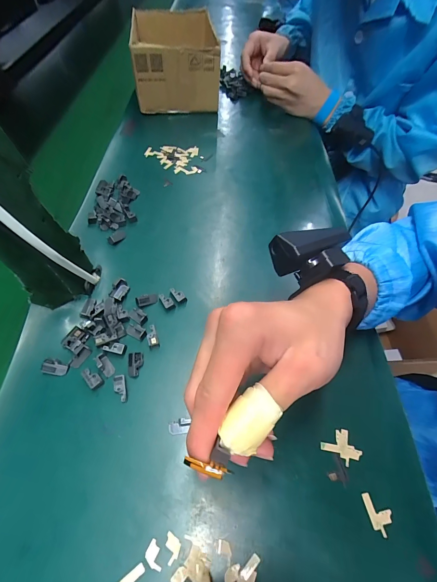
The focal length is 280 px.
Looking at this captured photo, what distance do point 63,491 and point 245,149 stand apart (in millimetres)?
500

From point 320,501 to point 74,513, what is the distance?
0.184 metres

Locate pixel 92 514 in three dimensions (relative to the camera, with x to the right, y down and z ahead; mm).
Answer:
(-93, 166, 210)

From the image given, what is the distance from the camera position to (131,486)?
22.0 cm

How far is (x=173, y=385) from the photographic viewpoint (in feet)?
0.867

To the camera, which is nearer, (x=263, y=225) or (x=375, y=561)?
(x=375, y=561)

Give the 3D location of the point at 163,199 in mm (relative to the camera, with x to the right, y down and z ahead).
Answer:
(-78, -130, 406)

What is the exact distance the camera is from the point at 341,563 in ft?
0.649

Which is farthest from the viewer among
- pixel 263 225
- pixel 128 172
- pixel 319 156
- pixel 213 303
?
pixel 319 156

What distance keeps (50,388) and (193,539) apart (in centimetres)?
16.9

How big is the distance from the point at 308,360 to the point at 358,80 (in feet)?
2.206

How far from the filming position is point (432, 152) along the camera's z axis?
501mm

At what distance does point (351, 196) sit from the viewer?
65.3 cm

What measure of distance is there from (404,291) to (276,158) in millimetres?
307

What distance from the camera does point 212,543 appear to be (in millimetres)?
202

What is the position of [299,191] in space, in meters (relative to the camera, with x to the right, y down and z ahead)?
(0.118, -0.146, 0.416)

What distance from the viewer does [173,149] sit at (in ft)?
1.558

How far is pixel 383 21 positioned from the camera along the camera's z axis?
43.6cm

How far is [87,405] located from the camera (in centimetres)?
24.8

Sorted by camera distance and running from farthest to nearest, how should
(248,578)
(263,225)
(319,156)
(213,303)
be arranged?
1. (319,156)
2. (263,225)
3. (213,303)
4. (248,578)

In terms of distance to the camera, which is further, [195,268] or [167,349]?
[195,268]

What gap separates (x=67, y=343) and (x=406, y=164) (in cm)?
62.5
